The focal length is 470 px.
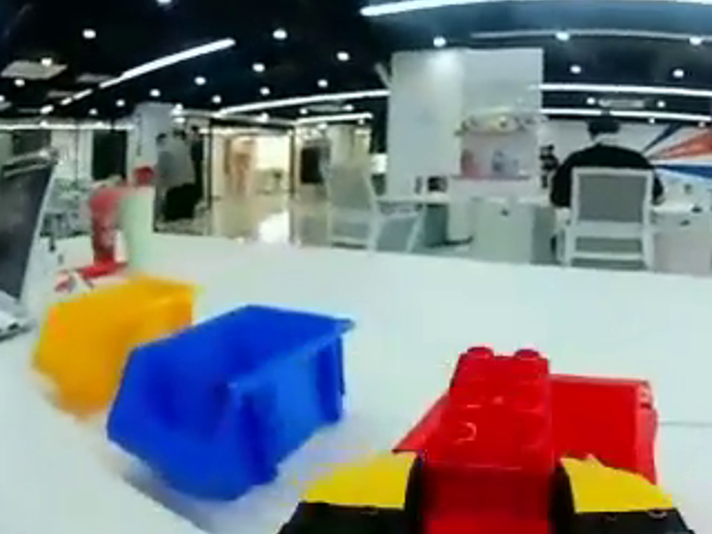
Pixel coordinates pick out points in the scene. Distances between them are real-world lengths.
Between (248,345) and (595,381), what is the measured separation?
281 millimetres

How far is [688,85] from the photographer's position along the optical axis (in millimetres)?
3948

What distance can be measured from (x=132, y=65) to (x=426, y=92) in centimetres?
357.4

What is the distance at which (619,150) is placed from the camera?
2191 mm

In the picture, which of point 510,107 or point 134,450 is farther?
point 510,107

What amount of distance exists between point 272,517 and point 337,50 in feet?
17.387

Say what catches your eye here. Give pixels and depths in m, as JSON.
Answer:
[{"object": "red bin", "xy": [599, 423], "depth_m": 0.223}, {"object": "red block", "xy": [488, 417], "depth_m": 0.120}]

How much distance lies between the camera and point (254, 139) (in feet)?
15.982

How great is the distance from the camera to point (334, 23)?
4.349 metres

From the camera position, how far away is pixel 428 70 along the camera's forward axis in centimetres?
459.3

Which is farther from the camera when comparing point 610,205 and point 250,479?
point 610,205

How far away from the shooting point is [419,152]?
468.9 cm

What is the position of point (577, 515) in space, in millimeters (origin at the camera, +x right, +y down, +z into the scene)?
(38, 48, 72)

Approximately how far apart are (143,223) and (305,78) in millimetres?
4401

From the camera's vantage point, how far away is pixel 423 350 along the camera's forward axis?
0.508 m

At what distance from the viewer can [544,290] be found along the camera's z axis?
71.7 centimetres

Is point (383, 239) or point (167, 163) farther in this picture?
point (167, 163)

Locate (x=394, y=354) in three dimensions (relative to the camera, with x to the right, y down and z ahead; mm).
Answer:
(40, 94, 499)
